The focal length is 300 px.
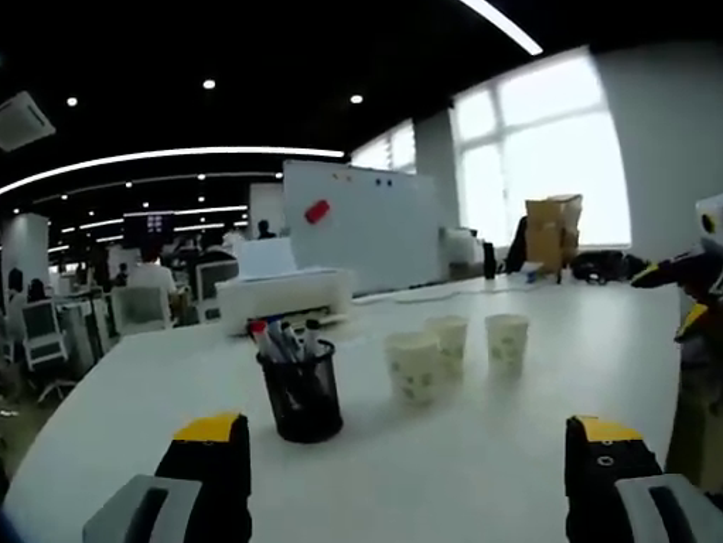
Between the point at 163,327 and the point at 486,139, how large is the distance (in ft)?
11.06

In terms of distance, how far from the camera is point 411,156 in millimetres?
3671

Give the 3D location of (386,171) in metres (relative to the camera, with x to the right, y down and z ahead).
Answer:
(0.121, -0.507, 1.452)

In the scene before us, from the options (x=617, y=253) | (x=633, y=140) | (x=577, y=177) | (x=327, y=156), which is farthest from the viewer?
(x=327, y=156)

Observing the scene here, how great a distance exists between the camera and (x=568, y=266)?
53.77 inches

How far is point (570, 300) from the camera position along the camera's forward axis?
31.89 inches

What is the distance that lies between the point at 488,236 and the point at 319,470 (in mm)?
2875

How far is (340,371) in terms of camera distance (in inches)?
19.71

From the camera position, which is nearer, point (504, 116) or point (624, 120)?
point (624, 120)

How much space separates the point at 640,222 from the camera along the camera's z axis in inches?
55.46

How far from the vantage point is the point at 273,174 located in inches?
211.65

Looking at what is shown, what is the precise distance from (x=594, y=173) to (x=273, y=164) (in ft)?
16.60

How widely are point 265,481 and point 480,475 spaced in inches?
7.78

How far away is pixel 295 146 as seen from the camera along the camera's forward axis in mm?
4258

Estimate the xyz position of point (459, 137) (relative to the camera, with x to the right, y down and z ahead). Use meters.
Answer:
(1.030, -1.485, 2.914)

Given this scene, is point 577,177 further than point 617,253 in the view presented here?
Yes

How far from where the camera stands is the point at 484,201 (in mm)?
2747

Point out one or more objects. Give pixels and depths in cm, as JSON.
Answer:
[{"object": "pen holder", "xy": [302, 393], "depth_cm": 28.4}, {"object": "markers", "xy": [279, 341], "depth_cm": 33.7}]
